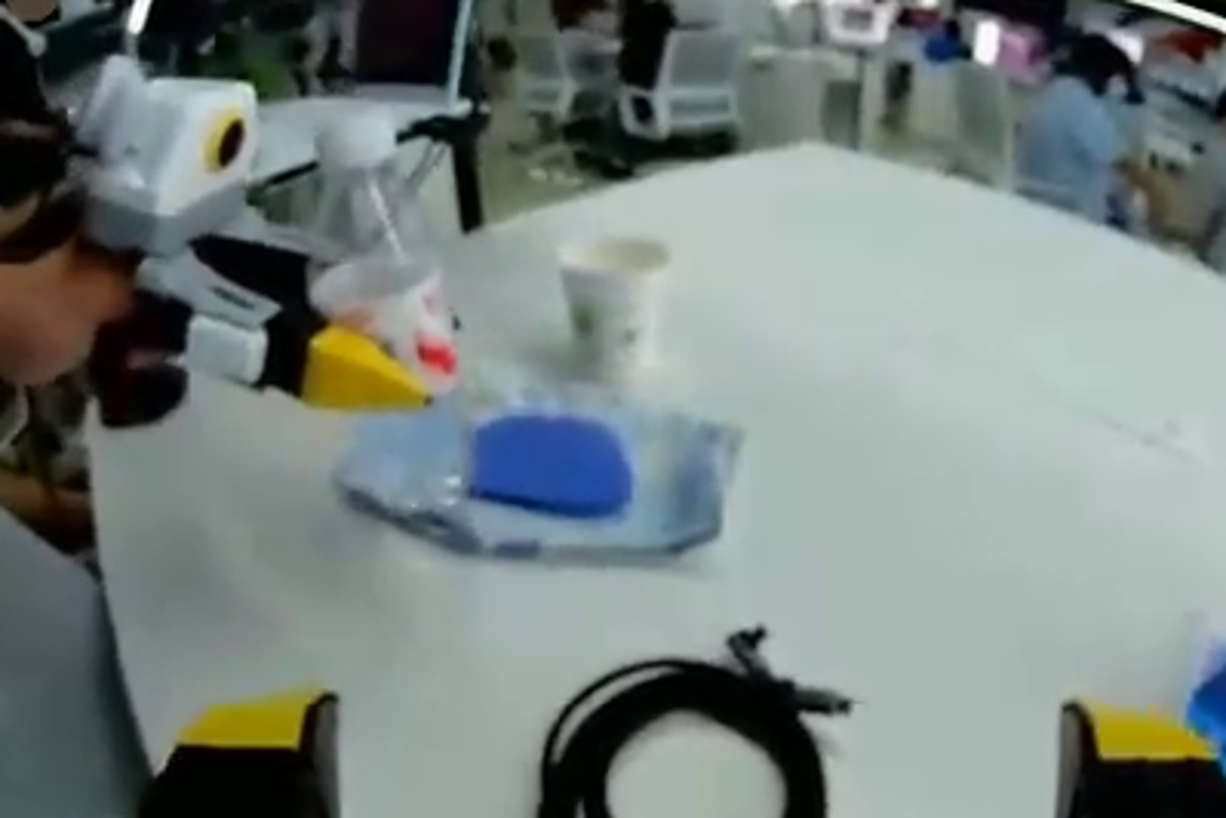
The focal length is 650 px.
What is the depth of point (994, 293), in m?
0.577
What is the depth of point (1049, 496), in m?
0.342
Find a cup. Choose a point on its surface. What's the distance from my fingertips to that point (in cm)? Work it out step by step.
Where the fingertips would meet: at (741, 684), depth ~ 12.8 cm
Cup: at (613, 278), depth ~ 38.1 cm
Forward = object depth - fingertip depth = 38.1 - 12.8 = 25.3 cm
Right of the fingertips ~ -5.5 cm
Down from the fingertips ~ -13.9 cm
Total distance = sqrt(forward**2 + right**2 + down**2) = sqrt(25.3**2 + (-5.5)**2 + (-13.9)**2) = 29.4 cm
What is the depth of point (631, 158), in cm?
318.2
